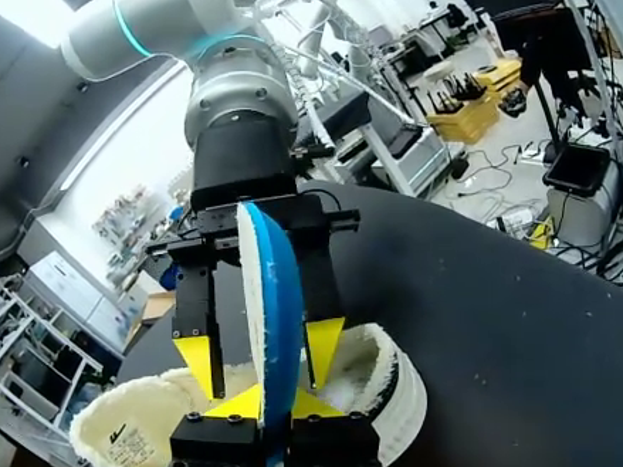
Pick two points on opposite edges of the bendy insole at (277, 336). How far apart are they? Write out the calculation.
Actual span ≈ 5.8 cm
Opposite edges: (264, 215), (286, 417)
Span in the image = √((286 − 264)² + (417 − 215)²) = 203 px
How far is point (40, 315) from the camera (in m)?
2.95
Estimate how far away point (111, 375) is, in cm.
315.2
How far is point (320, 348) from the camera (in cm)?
15.6
